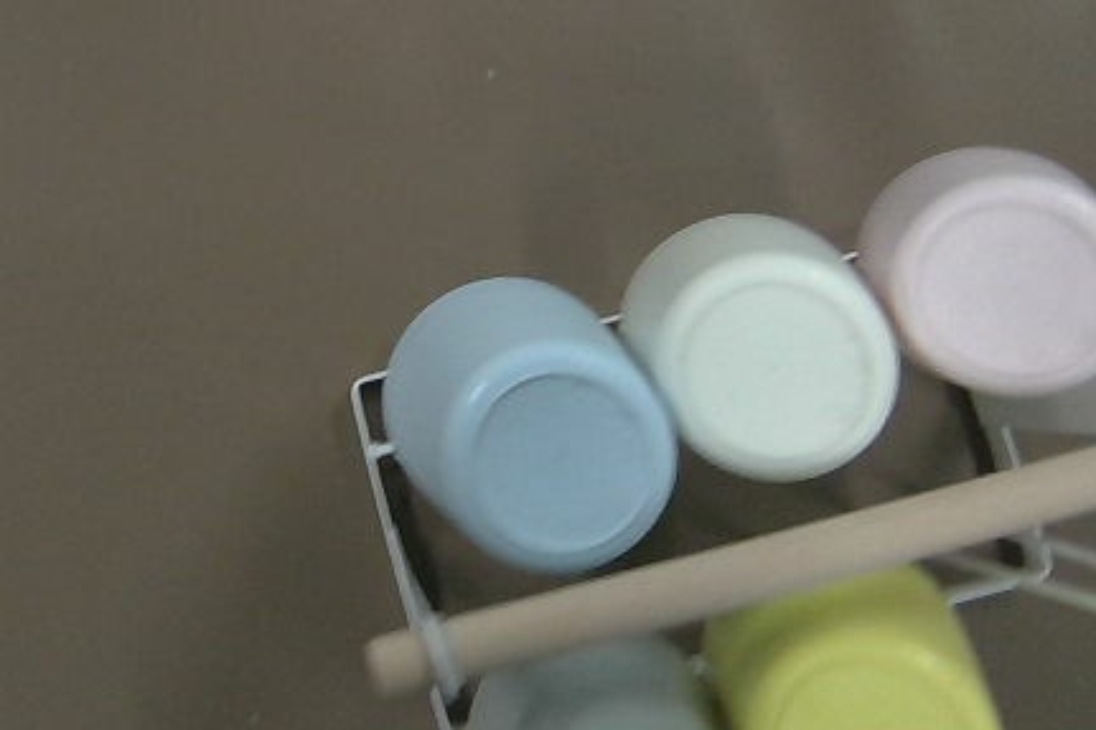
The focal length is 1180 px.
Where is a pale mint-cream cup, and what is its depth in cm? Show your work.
Position in the image: (764, 347)
Endpoints: (693, 225), (838, 467)
Apparent size = sqrt((838 - 693)**2 + (467 - 225)**2) = 282 px
Real size ~ 7.2 cm
Depth = focal length * real size / apparent size = 1180 * 7.2 / 282 = 30.1 cm
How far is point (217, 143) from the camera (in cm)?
45.7
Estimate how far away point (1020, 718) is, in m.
0.426
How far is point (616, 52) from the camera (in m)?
0.467
